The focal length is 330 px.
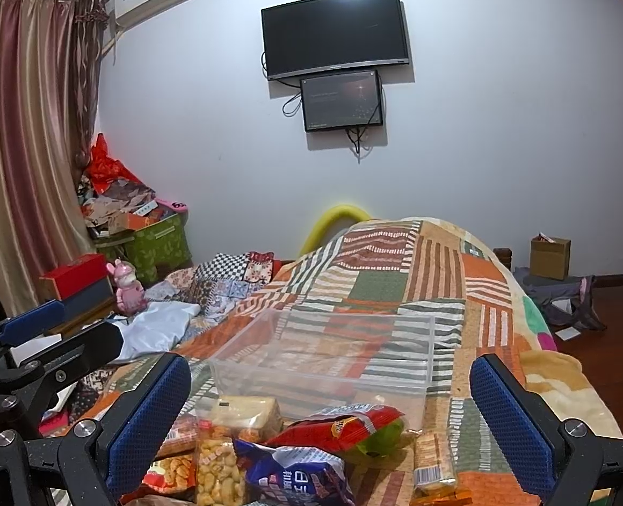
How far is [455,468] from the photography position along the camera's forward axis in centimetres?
24.5

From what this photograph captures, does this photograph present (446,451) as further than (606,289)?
No

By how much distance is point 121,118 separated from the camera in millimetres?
1917

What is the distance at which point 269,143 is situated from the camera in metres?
1.769

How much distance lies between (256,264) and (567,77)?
6.208ft

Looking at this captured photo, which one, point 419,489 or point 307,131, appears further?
point 307,131

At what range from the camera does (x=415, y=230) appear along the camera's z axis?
2.803 feet

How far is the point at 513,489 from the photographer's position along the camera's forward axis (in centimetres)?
19.8

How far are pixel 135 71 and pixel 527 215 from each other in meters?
2.611

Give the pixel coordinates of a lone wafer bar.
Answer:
[433, 463]

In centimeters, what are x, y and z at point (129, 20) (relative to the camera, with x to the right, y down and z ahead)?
(-130.2, -164.1, 164.0)

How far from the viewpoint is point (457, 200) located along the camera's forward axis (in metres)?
1.628

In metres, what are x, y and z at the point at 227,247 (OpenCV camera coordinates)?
(-0.526, -0.037, 2.041)

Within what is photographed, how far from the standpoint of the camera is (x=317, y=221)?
1.850m

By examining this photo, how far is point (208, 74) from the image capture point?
170.3 centimetres

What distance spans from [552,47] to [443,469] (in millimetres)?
2020

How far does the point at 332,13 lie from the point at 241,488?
72.82 inches

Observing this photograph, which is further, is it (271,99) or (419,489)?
(271,99)
